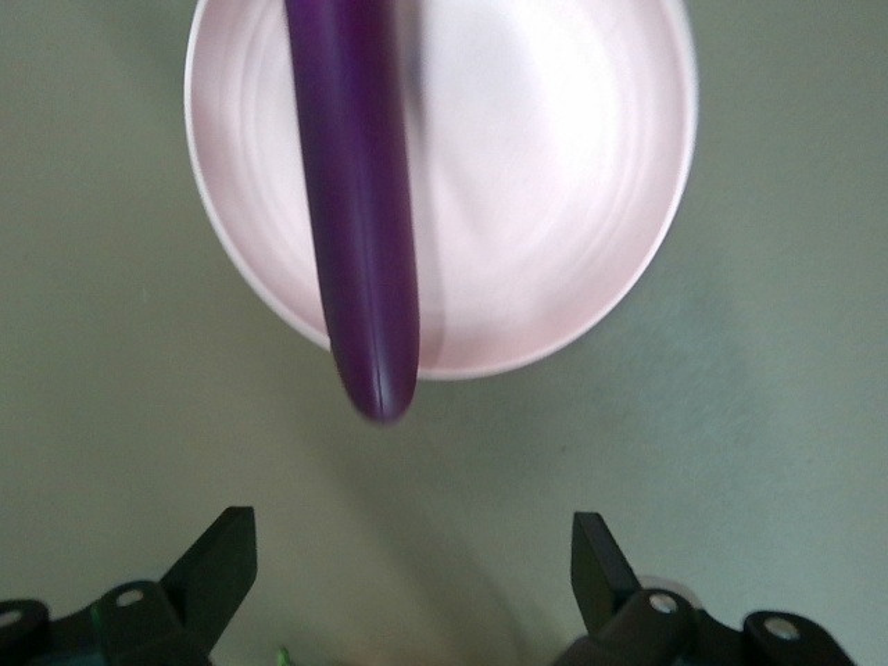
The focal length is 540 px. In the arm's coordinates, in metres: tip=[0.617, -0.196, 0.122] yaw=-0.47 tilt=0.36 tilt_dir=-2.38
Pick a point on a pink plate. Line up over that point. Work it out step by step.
Pink plate: pixel (552, 107)
Spot straight below the gripper: (457, 358)
Offset right in the picture ≈ 0.041 m
Offset up in the picture ≈ 0.120 m
Picture right, in the arm's axes = (cos(yaw), sin(yaw)) = (cos(-0.47), sin(-0.47)) = (0.892, -0.453)
Picture up, in the arm's axes = (-sin(yaw), cos(yaw)) = (0.453, 0.892)
Move = offset right × picture right + offset up × picture up = 0.041 × (0.892, -0.453) + 0.120 × (0.453, 0.892) = (0.091, 0.088) m
New position = tip + move = (0.617, -0.196) + (0.091, 0.088) = (0.708, -0.108) m
Distance to move = √(0.091² + 0.088²) = 0.127 m
Lined up to begin with (within 0.02 m)? 0.127 ≥ 0.02, so no
